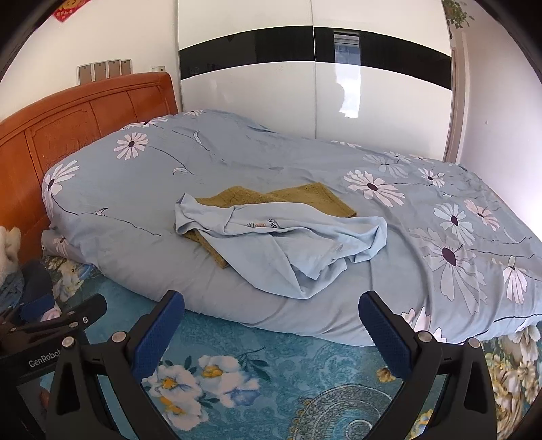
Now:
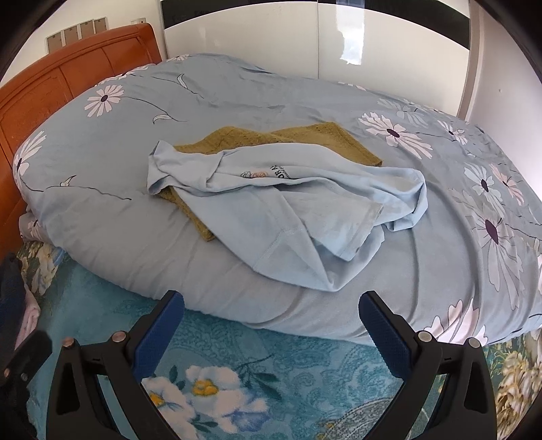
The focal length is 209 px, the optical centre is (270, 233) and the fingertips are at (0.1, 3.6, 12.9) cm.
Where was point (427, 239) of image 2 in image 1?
[383, 267]
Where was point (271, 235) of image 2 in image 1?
[265, 263]
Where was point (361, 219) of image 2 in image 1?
[324, 253]
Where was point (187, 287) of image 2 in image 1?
[206, 298]
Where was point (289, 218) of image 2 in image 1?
[277, 253]
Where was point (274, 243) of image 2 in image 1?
[268, 268]
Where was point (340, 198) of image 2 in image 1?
[312, 240]
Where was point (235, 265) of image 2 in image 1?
[241, 283]
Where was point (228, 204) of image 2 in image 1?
[238, 244]
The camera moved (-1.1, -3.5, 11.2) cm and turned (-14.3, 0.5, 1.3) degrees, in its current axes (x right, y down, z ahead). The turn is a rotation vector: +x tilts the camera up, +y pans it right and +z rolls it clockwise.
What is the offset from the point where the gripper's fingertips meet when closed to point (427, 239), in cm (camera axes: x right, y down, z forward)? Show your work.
In image 1: (383, 267)
Lens distortion: too large to triangulate
Estimated depth ≈ 21.4 cm
Right of the camera ≈ 20.2 cm
Down from the camera ≈ 0.8 cm
From the fingertips = (right, down, depth) - fingertips = (20.2, 0.8, 21.4) - (0.1, 3.6, 12.9) = (20.1, -2.8, 8.5) cm
Would closing now pinch that exact spot? no
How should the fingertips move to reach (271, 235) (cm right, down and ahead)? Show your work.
In image 1: (265, 263)
Lens distortion: small
Corrected for the turn = (265, 263) rotated by (14.3, -0.5, -1.3) degrees = (263, 211)
Disparity in y = 211 - 235 = -24 px
Pixels from centre = 211 - 233 = -22 px
Depth = (focal length * move down - pixels from centre * move ahead) / disparity = (209 * (-3.5) - (-22) * 11.2) / (-24) = (-731.5 - (-246.4)) / (-24) = -485.1 / (-24) = 20.2 cm
Right of the camera = (x - centre x) * depth / focal length = (271 - 270) * 20.2 / 209 = 0.1 cm
Down from the camera = (y - centre y) * depth / focal length = (235 - 233) * 20.2 / 209 = 0.2 cm
From the fingertips = (right, down, depth) - fingertips = (0.1, 0.2, 20.2) - (0.1, 3.6, 12.9) = (0.0, -3.4, 7.3) cm
Would closing now pinch that exact spot? no
